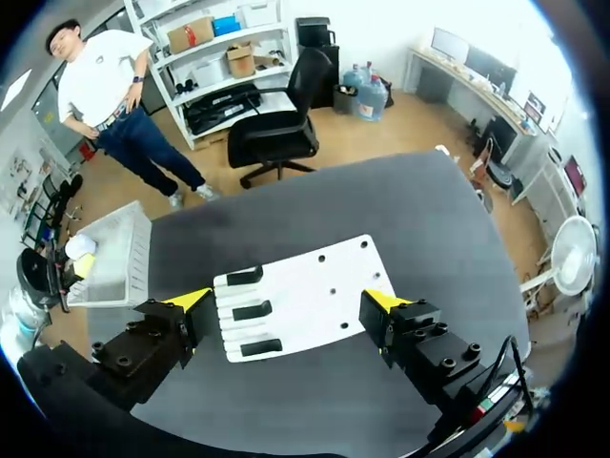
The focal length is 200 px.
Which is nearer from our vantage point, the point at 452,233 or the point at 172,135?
the point at 452,233

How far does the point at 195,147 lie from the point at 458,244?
2.151 m

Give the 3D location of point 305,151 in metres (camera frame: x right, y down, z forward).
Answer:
(0.061, -0.381, 1.031)

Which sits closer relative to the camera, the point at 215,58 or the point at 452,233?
the point at 452,233

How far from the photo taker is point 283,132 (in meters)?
0.852

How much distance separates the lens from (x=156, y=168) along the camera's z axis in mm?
1175

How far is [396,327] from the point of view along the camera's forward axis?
70mm

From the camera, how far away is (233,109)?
163.8 centimetres

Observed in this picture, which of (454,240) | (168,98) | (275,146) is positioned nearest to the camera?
(454,240)

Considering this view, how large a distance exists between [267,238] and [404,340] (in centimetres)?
33.5

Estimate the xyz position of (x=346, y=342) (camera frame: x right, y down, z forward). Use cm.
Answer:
(8.3, 19.0, 27.3)

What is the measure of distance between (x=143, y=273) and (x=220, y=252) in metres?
0.197

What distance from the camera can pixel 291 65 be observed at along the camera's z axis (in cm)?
134.9

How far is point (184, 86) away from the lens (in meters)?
1.323

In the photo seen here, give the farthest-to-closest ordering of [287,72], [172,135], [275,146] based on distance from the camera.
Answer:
[172,135] > [287,72] > [275,146]

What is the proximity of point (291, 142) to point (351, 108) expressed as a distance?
121.6 cm

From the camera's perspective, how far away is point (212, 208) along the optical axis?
1.419 feet

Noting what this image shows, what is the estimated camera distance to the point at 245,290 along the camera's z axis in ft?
1.071

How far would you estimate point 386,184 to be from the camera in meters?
0.414

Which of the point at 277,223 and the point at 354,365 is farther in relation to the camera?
the point at 277,223

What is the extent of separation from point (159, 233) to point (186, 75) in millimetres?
1991

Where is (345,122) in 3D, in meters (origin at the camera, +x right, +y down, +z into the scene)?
(0.503, -0.978, 1.758)

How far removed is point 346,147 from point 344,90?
2.297 feet
